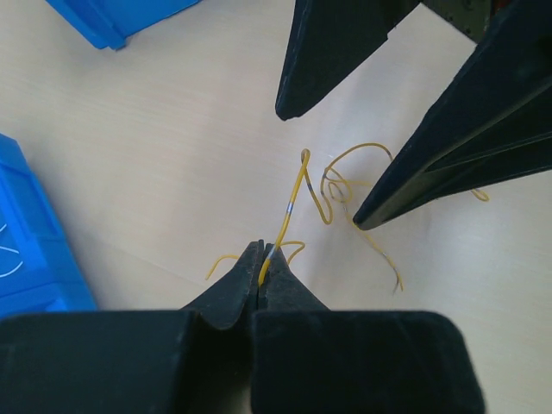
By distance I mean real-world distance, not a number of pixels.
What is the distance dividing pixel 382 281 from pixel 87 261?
24.5cm

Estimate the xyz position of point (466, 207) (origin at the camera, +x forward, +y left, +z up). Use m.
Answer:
(0.251, -0.141, 0.003)

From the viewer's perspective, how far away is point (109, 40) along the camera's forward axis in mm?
312

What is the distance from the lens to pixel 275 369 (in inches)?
1.21

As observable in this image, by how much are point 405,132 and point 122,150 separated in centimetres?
24.7

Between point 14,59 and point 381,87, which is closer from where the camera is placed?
point 381,87

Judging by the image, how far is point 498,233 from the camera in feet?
0.801

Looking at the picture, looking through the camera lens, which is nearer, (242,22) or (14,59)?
(242,22)

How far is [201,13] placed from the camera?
323mm

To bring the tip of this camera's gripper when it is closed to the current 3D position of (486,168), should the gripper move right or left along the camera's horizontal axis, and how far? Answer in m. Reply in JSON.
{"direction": "right", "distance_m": 0.078}

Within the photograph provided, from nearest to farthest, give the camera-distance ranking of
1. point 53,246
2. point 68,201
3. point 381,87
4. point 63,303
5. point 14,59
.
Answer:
point 63,303, point 53,246, point 381,87, point 68,201, point 14,59

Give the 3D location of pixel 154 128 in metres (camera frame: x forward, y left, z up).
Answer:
(0.305, 0.112, 0.075)

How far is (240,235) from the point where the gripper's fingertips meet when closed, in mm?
126

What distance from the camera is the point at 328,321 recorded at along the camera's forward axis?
3.3cm

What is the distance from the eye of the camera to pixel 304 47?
0.132 meters

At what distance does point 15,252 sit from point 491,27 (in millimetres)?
364

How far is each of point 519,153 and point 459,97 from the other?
4.7cm

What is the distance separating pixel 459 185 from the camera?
4.76 inches

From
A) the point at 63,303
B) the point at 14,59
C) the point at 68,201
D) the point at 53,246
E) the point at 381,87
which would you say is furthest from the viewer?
the point at 14,59

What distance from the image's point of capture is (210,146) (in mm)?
293

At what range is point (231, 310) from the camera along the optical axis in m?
0.076

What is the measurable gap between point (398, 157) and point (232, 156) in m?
0.200

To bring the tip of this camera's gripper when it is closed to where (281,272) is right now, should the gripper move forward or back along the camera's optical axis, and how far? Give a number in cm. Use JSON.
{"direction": "back", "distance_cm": 4.3}

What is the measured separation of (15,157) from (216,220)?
0.582ft

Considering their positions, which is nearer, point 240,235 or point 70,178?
point 240,235

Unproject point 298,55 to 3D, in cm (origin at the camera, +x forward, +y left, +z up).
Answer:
(13.5, -0.8, 6.3)

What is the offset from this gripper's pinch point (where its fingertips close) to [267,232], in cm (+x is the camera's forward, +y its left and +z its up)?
(12.0, 0.3, 0.0)
